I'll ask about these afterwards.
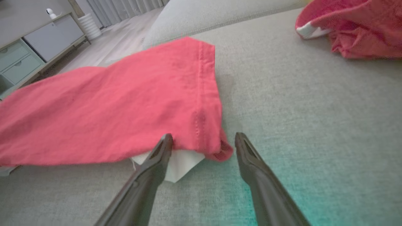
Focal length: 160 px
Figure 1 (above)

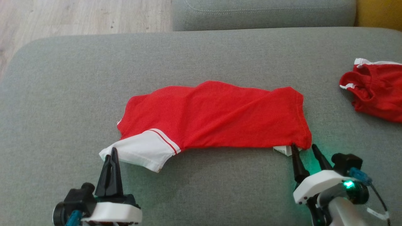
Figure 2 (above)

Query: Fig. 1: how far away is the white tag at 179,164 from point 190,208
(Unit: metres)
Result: 0.030
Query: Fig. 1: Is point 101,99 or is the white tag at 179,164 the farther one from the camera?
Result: point 101,99
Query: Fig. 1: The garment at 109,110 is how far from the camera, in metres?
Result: 0.133
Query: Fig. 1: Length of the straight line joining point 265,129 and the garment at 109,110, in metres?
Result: 0.133
